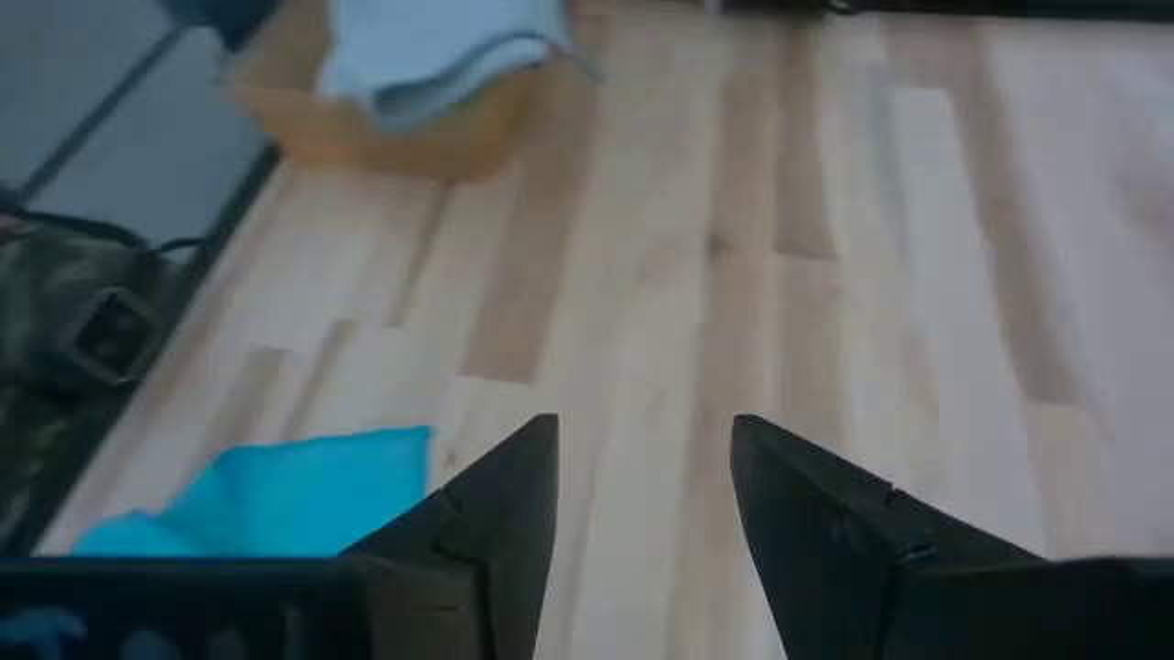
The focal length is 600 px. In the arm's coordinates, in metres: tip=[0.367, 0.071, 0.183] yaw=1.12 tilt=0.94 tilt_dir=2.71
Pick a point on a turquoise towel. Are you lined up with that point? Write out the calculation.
Turquoise towel: pixel (276, 486)
Going straight down, the gripper lands at: (622, 605)
Error right in the picture ~ -0.178 m
Error up in the picture ~ 0.056 m
Picture right, in the arm's axes = (cos(yaw), sin(yaw)) = (cos(1.12), sin(1.12)) = (0.436, 0.900)
Picture up, in the arm's axes = (-sin(yaw), cos(yaw)) = (-0.900, 0.436)
Move = error right * picture right + error up * picture up = -0.178 * (0.436, 0.900) + 0.056 * (-0.900, 0.436) = (-0.128, -0.136) m
Goal = tip + move = (0.367, 0.071) + (-0.128, -0.136) = (0.239, -0.065) m
Distance to move = sqrt((-0.128)**2 + (-0.136)**2) = 0.187 m
Lined up (within 0.02 m)? 0.187 >= 0.02, so no
